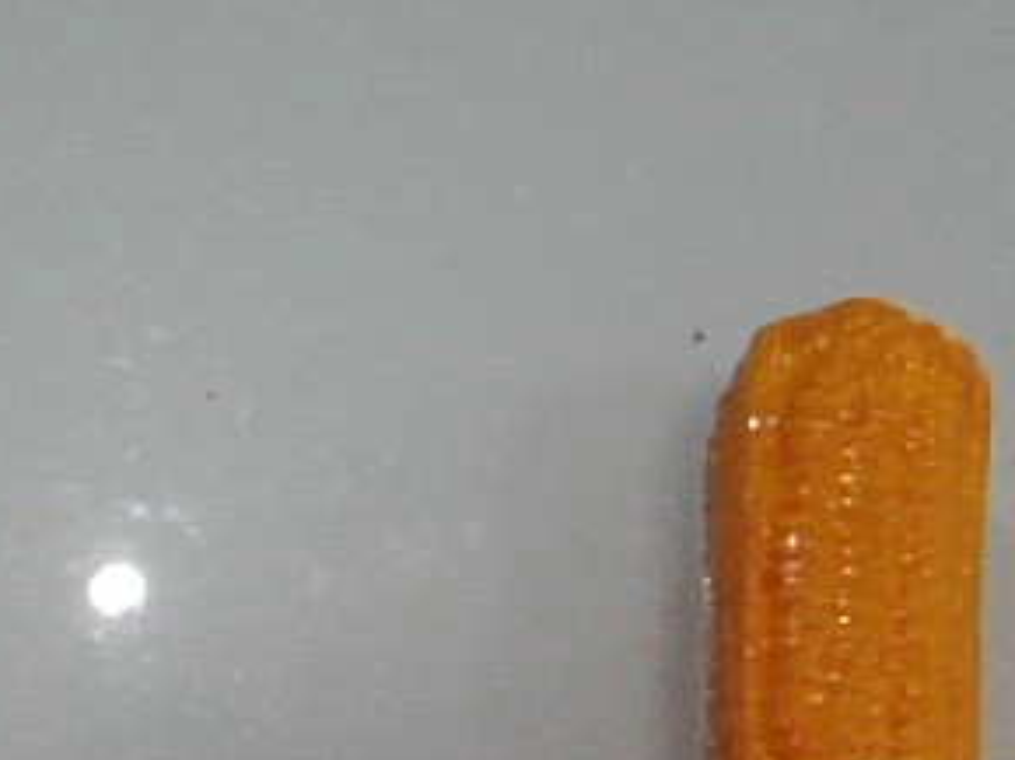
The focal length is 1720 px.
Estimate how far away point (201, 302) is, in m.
0.372
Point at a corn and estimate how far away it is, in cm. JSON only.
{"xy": [848, 453], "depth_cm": 28.3}
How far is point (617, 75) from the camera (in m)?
0.386
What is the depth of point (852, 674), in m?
0.269
